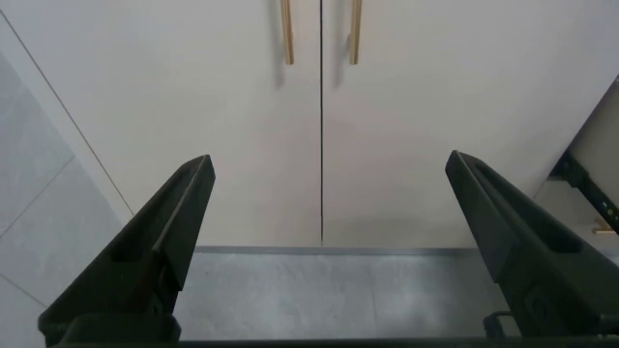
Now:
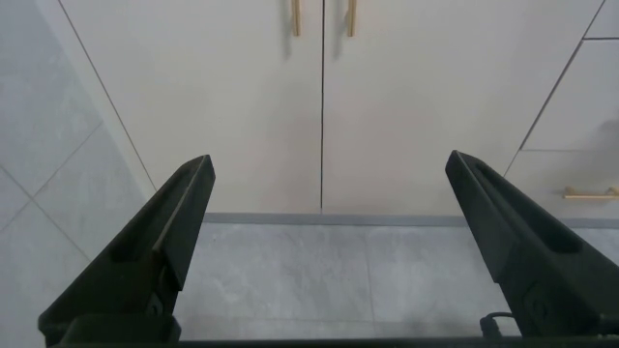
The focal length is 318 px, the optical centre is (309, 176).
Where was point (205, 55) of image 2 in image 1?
[185, 85]
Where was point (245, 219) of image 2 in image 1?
[239, 250]
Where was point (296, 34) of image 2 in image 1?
[289, 62]
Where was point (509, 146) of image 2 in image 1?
[532, 177]
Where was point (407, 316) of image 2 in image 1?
out of view
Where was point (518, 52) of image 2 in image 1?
[549, 78]
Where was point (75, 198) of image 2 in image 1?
[40, 248]
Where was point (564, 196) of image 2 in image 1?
[591, 228]
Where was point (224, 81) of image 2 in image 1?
[209, 113]
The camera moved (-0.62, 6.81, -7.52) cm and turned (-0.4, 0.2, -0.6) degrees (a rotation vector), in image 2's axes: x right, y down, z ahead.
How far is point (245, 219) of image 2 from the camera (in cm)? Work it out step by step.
Match in image 1: (239, 250)
Lens distortion: small
With the camera's turn undone = (239, 250) rotated by (0.4, -0.2, 0.6) degrees = (237, 247)
Disparity in y = 247 − 219 = 28 px
Pixels from centre = 247 − 176 = 71 px
Depth = (focal length × move down − pixels from centre × move ahead) / disparity = (318 × 6.81 − 71 × (-7.52)) / 28 = (2165.58 − (-533.92)) / 28 = 2699.5 / 28 = 96.4 cm
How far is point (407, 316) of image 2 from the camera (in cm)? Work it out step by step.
Match in image 1: out of view, so can't triangulate
Depth by eye ≈ 78.0 cm
